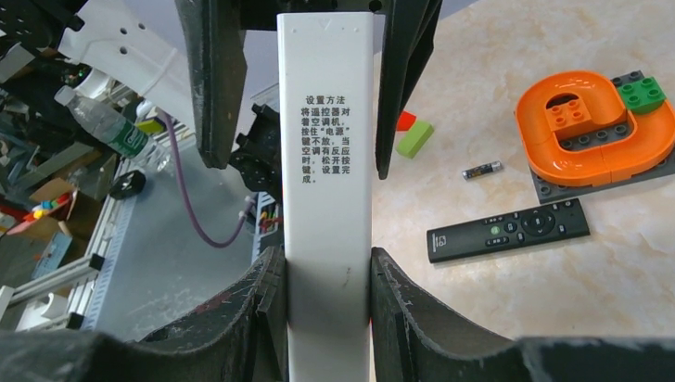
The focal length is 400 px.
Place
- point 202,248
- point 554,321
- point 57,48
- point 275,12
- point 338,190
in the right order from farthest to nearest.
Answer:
1. point 202,248
2. point 57,48
3. point 554,321
4. point 275,12
5. point 338,190

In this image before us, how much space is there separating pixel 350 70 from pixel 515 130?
1.332 feet

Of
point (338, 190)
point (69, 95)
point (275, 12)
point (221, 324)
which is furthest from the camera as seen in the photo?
point (69, 95)

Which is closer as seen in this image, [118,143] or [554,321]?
[554,321]

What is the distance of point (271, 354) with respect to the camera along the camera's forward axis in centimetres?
10.1

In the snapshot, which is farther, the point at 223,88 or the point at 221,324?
the point at 223,88

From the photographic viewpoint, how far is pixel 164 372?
0.143 feet

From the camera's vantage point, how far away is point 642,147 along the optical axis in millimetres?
358

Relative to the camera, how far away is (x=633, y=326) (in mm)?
311

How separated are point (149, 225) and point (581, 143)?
2.381 feet

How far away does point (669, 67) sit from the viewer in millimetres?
412

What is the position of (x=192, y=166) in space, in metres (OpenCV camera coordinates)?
(-0.294, -0.049, 0.813)

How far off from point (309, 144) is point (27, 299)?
3.271ft

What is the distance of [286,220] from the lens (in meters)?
0.13

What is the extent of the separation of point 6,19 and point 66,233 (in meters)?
2.44

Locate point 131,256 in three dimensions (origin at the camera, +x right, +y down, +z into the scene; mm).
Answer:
(-389, 123, 750)

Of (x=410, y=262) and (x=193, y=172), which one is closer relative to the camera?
(x=410, y=262)

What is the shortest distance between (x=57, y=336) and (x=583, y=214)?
41.5 cm

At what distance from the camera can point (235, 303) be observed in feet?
0.30

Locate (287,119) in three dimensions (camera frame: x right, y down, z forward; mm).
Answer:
(-15, -22, 122)

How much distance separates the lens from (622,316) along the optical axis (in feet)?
1.04

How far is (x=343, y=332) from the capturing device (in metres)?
0.13

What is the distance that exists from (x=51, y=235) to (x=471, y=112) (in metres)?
2.89
